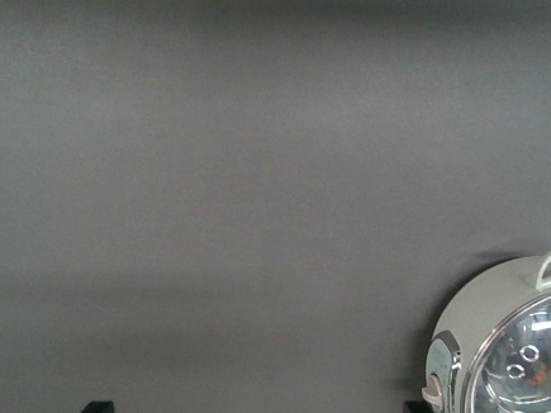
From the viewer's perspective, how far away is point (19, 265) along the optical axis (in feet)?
1.97

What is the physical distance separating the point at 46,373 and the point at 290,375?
0.31 meters

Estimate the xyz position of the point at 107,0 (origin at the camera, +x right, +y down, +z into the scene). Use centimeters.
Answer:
(-18.7, -22.8, 56.4)

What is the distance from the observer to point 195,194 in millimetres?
582

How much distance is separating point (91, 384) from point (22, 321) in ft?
0.39

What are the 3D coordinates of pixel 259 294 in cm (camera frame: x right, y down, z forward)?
(-2.0, 10.7, 59.1)

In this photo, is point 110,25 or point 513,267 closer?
point 513,267

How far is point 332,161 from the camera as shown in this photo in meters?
0.57

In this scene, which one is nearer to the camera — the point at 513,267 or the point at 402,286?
the point at 513,267

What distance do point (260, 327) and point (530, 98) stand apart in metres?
0.41

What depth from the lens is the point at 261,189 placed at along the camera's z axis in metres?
0.58

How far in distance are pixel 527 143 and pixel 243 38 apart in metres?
0.34

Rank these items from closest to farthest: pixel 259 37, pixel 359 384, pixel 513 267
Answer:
1. pixel 513 267
2. pixel 259 37
3. pixel 359 384

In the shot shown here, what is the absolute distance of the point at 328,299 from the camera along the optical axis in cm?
58.8

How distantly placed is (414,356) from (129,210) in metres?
0.39

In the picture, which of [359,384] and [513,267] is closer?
[513,267]

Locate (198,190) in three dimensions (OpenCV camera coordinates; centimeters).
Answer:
(-9.0, -1.8, 58.1)

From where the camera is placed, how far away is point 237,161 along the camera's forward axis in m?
0.58

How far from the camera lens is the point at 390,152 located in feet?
1.86

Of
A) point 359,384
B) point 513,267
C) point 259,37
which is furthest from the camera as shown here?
point 359,384

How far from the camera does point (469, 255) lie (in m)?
0.57

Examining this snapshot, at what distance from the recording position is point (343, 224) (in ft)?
1.90

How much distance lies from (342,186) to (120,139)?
263mm
